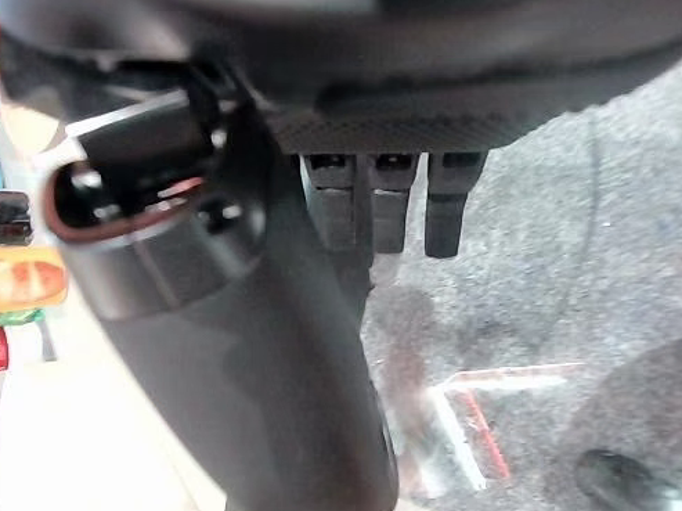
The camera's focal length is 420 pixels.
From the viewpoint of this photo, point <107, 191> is 6.9 cm away.
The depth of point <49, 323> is 53.6 cm.
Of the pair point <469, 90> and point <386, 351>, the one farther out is point <386, 351>.
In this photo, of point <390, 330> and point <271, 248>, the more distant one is point <390, 330>.
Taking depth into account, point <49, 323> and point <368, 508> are 56.5 cm apart.
